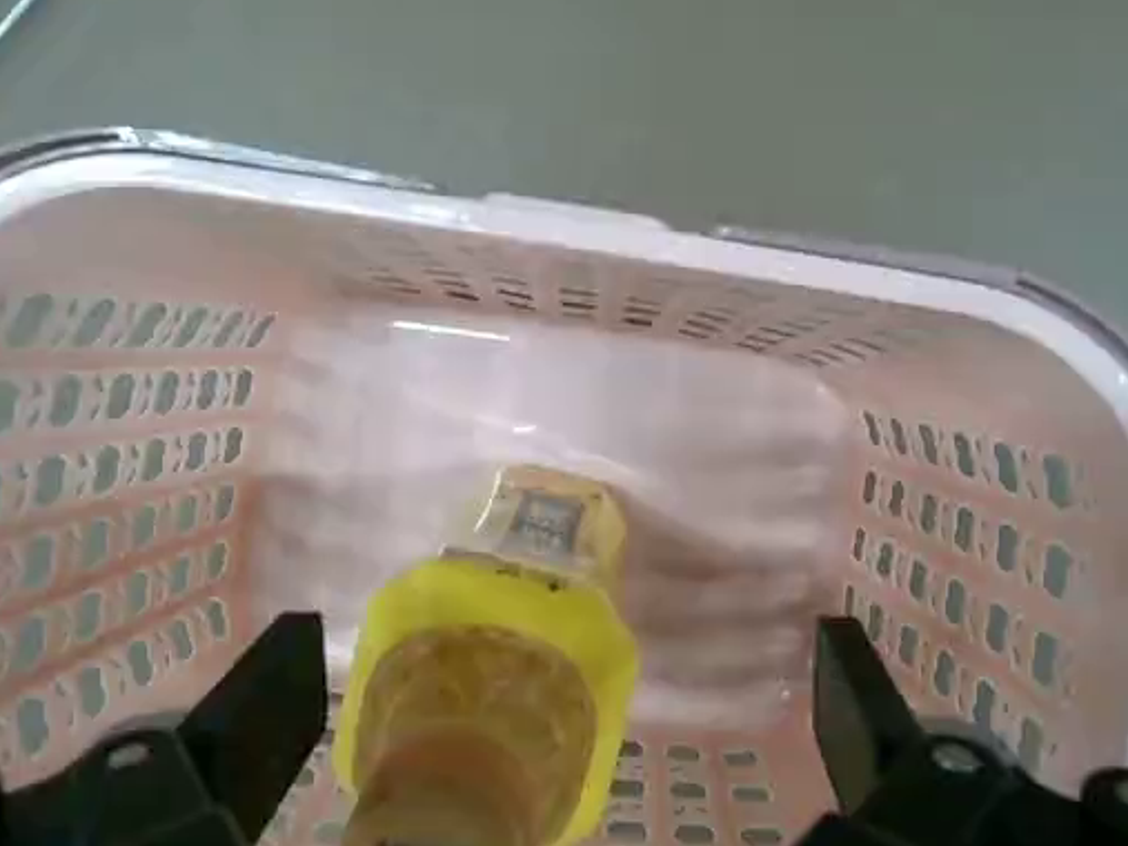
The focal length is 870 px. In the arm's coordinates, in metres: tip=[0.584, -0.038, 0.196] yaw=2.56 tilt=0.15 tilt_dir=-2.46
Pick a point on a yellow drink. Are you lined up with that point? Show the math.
Yellow drink: at (488, 697)
Spot straight below the gripper: (578, 579)
Gap right in the image ≈ -0.016 m
Gap up in the image ≈ -0.013 m
Image right, in the arm's axes = (cos(yaw), sin(yaw)) = (cos(2.56), sin(2.56)) = (-0.836, 0.549)
Image up, in the arm's axes = (-sin(yaw), cos(yaw)) = (-0.549, -0.836)
Move = gap right × image right + gap up × image up = -0.016 × (-0.836, 0.549) + (-0.013) × (-0.549, -0.836) = (0.021, 0.002) m
Goal = tip + move = (0.584, -0.038) + (0.021, 0.002) = (0.605, -0.036) m
Distance to move = √(0.021² + 0.002²) = 0.021 m
Lined up (within 0.02 m)? 0.021 ≥ 0.02, so no
